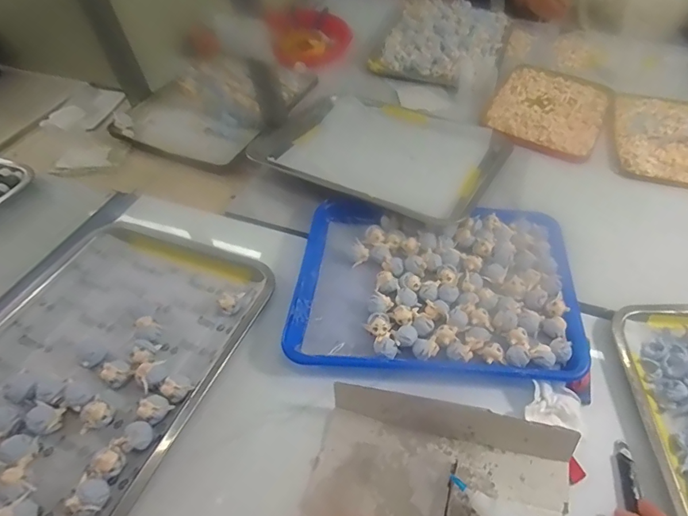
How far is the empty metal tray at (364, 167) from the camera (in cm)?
71.4
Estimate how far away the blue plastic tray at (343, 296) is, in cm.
55.4
